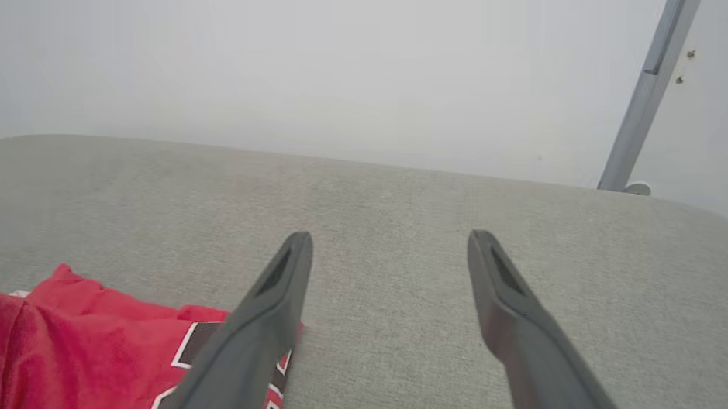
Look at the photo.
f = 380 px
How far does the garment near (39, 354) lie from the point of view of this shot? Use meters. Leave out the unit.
0.209
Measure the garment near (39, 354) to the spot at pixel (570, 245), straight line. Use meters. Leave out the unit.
0.390
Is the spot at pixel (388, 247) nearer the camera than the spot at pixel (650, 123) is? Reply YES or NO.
YES
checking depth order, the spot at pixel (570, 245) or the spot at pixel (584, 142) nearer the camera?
spot at pixel (570, 245)
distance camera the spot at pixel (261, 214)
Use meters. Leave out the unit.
0.391
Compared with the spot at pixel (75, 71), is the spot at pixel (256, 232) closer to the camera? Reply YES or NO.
YES
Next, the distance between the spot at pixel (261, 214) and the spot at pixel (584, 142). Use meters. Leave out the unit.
0.489
